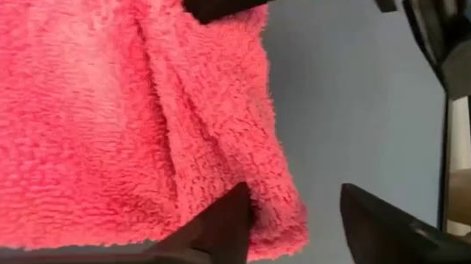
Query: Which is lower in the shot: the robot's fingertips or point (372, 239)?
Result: point (372, 239)
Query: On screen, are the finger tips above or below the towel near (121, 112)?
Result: below
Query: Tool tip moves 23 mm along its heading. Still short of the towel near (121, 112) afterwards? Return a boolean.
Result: false
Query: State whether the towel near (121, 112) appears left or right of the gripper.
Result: left
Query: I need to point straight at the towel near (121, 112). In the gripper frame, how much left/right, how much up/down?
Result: left: 70 mm, up: 31 mm
